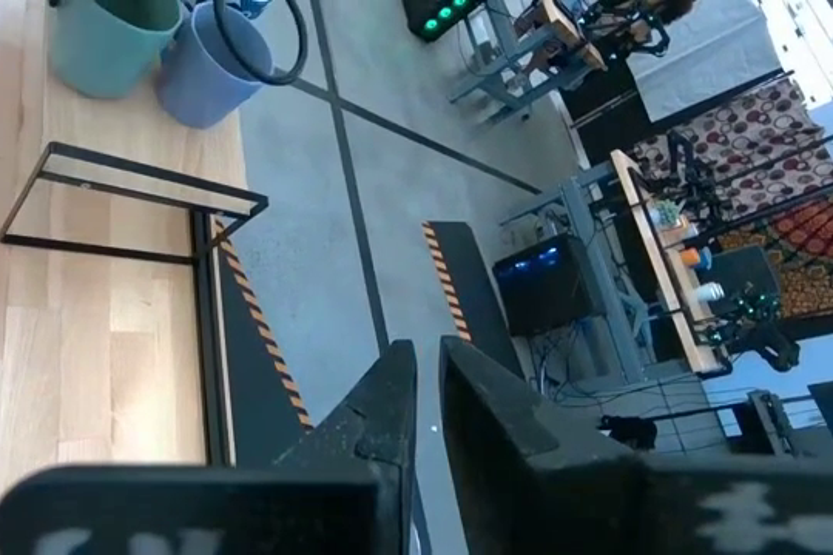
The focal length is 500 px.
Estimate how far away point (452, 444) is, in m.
0.093
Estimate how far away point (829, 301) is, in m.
3.445
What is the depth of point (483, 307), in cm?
277.8
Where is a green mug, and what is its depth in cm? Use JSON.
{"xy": [111, 33], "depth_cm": 40.2}
